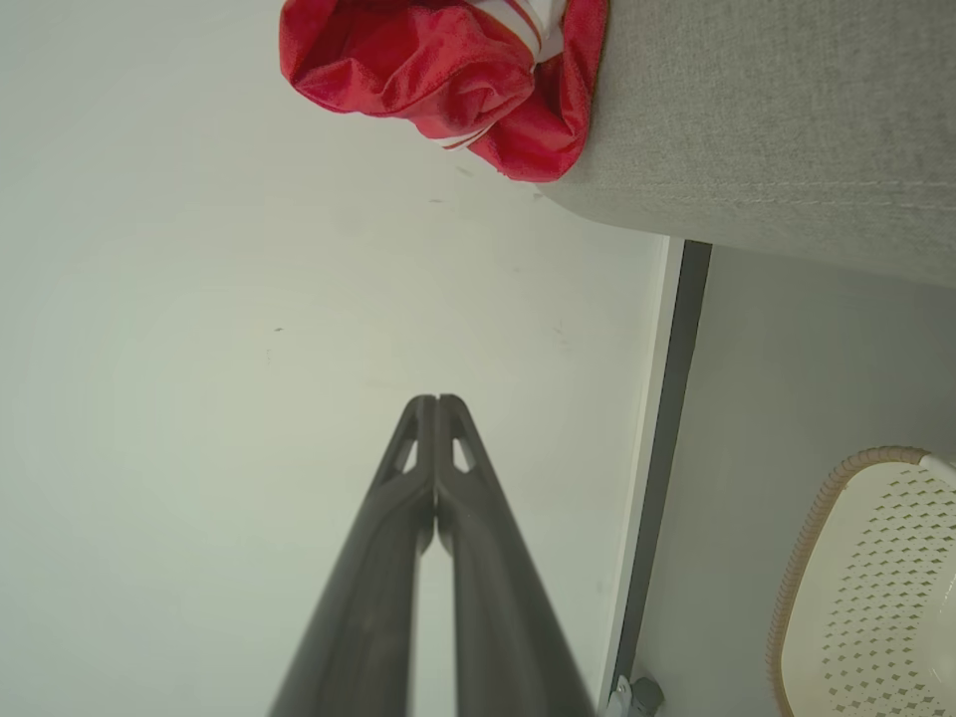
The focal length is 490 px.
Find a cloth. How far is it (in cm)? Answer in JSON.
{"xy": [475, 68], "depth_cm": 20.5}
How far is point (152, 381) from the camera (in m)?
0.636
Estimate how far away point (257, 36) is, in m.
0.492
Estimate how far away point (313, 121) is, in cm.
53.5
